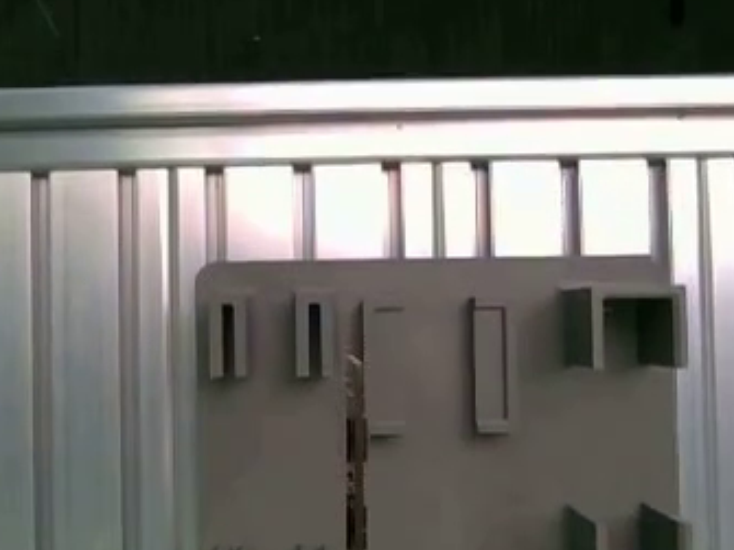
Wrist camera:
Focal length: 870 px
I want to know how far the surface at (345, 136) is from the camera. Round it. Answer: About 15 in.
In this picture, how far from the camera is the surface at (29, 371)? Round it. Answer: 15 in or so.
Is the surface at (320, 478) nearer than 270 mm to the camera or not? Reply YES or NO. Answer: NO
